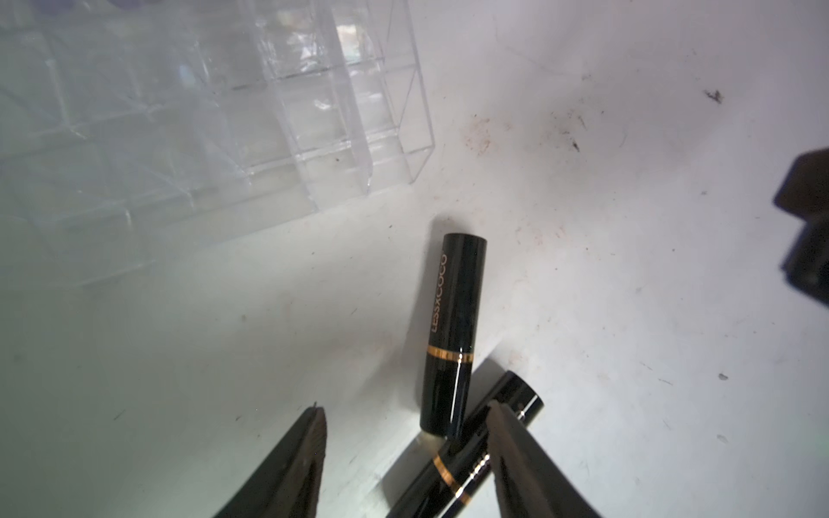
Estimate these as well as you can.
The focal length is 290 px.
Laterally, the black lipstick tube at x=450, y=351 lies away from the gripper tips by 1.7 centimetres right.
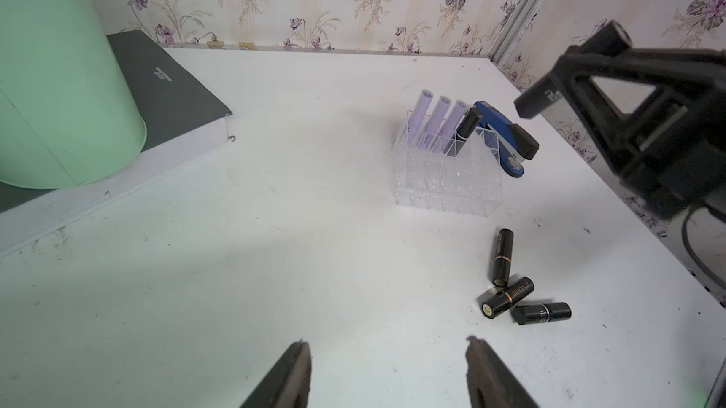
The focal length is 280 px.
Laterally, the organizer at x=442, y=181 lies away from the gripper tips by 7.8 centimetres right.
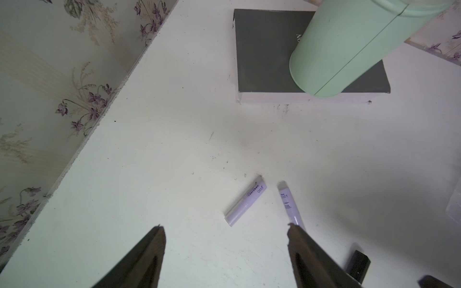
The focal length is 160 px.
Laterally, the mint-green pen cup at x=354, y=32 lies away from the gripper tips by 13.3 centimetres right.
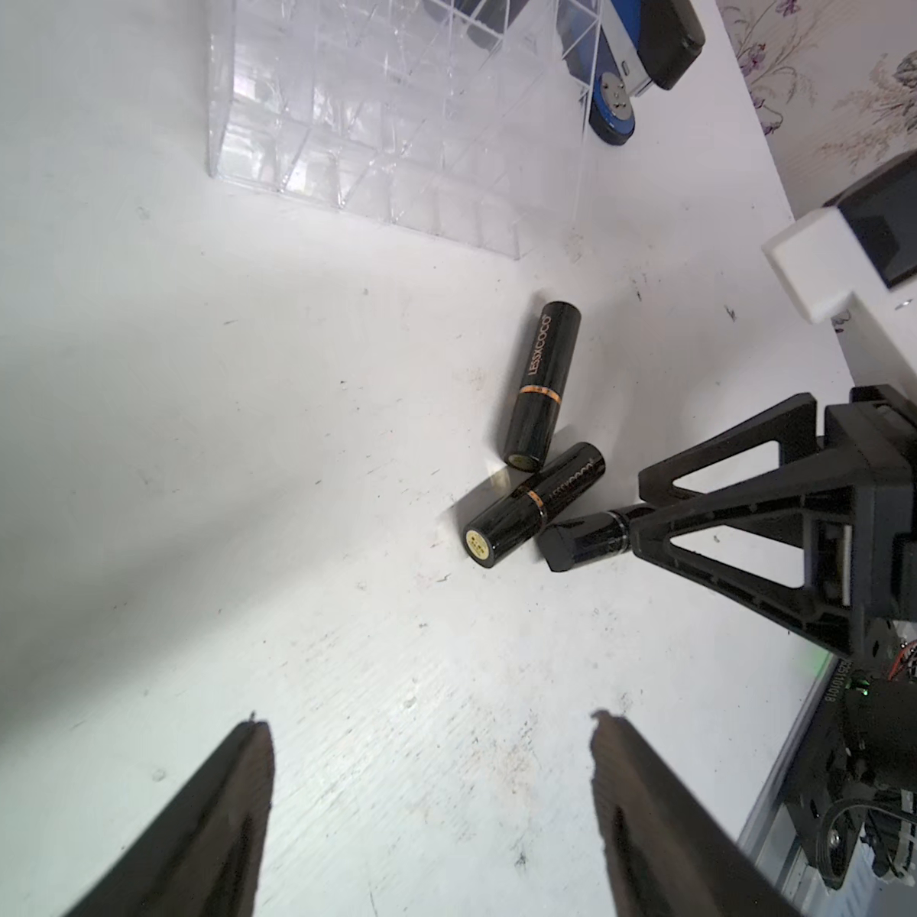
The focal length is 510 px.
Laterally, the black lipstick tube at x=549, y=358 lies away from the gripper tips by 5.2 centimetres right.
